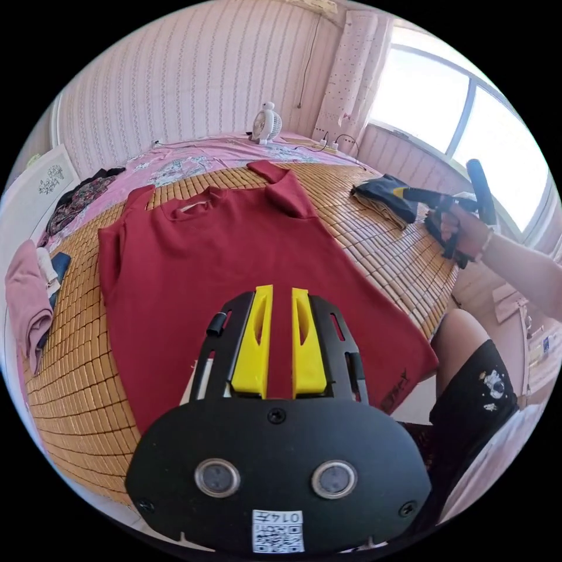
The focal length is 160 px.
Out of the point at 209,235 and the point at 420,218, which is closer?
the point at 209,235

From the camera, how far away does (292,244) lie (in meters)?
0.299

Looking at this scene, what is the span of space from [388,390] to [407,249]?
0.378 metres

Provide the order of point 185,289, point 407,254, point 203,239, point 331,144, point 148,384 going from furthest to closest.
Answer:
point 331,144
point 407,254
point 203,239
point 185,289
point 148,384

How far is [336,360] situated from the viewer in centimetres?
7.0

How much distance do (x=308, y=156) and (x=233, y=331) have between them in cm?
99.7

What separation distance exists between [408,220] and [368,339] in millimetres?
443

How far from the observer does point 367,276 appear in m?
0.296

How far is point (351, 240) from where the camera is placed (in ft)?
1.148

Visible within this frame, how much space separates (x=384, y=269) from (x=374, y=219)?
0.205 metres

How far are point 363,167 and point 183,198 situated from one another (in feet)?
3.405

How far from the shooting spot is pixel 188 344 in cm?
18.1

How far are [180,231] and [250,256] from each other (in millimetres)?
161

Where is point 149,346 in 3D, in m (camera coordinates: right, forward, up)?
(-0.178, 0.168, -0.080)

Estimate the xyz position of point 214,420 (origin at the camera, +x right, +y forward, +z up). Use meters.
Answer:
(-0.023, 0.042, -0.045)

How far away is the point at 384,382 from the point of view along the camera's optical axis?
0.604ft

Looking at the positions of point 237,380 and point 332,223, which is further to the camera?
point 332,223

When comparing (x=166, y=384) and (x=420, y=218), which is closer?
(x=166, y=384)

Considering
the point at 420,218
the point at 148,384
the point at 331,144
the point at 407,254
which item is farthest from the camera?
the point at 331,144

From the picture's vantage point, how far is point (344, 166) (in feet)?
2.385

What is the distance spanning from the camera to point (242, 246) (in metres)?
0.280

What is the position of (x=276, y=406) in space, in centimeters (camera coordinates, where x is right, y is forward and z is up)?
(-0.2, 4.8, -4.2)

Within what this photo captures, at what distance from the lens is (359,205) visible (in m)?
0.465
